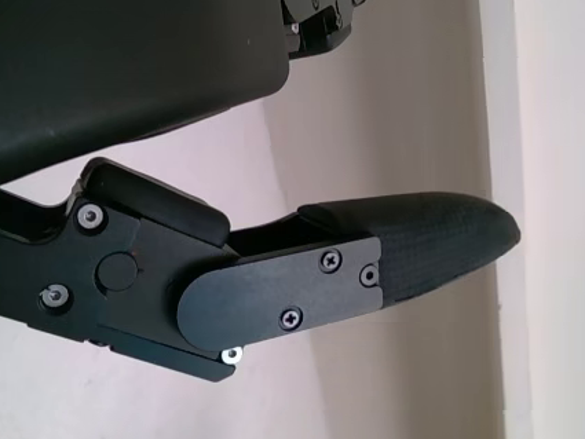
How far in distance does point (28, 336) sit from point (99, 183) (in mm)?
140

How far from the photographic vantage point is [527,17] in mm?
345

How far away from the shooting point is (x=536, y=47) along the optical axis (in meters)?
0.353

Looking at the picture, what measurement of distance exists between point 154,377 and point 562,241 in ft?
1.019

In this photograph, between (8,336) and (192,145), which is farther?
(192,145)

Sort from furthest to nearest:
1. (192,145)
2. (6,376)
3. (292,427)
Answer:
(292,427)
(192,145)
(6,376)

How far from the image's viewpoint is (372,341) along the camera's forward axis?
0.479 m

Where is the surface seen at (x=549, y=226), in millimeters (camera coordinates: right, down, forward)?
(184, 5, 405)

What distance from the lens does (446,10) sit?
0.360 metres

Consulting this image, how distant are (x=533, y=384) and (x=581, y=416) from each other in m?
0.056

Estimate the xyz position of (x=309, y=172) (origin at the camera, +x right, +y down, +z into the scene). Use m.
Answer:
(0.012, -0.037, 0.428)

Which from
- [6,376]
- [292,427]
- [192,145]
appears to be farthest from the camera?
[292,427]

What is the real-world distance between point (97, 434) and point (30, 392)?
0.134 ft

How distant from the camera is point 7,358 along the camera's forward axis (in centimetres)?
18.1

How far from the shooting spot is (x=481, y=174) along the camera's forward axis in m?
0.394

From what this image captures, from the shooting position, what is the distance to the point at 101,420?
220mm

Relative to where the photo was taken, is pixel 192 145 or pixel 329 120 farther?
pixel 329 120

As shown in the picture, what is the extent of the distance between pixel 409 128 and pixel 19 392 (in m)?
0.310

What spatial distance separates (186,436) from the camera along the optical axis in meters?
0.274

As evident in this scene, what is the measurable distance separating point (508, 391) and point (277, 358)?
202 mm

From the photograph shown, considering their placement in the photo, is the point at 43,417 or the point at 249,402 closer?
the point at 43,417

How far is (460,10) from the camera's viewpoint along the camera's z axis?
35.6cm

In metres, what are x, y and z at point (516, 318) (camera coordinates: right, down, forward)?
(0.167, 0.074, 0.421)
